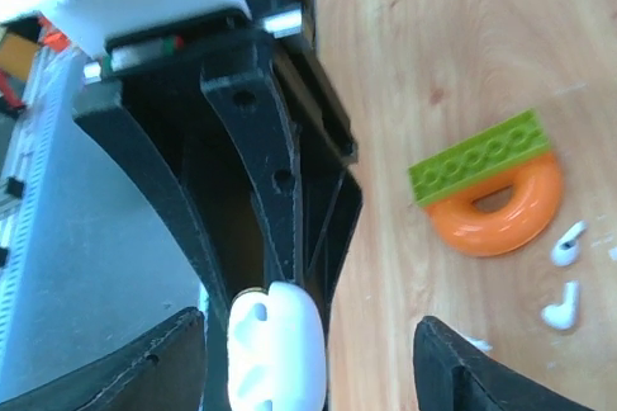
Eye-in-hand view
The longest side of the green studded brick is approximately ten centimetres.
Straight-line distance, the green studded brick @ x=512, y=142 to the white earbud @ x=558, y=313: twelve centimetres.
